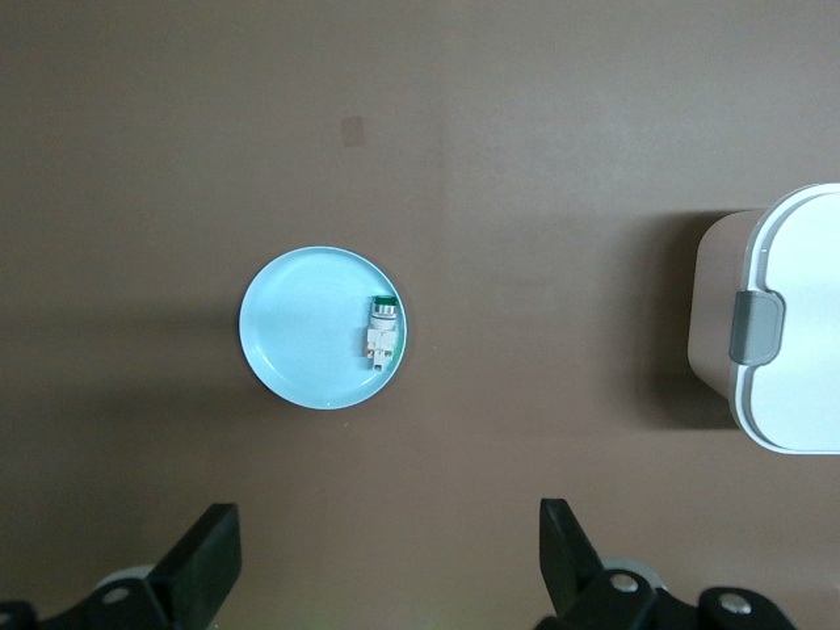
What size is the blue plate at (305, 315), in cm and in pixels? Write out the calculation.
Physical size ≈ 18.6 cm
Opposite edges: (239, 328), (406, 328)
Size in pixels = 406 - 239 = 167 px
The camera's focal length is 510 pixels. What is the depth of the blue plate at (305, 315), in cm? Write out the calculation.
Distance from the camera = focal length * physical size / size in pixels = 510 * 18.6 / 167 = 56.8 cm
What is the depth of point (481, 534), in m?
0.632
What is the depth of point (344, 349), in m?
0.584
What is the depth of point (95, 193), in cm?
54.9
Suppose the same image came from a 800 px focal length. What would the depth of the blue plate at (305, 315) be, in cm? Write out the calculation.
Distance from the camera = focal length * physical size / size in pixels = 800 * 18.6 / 167 = 89.1 cm
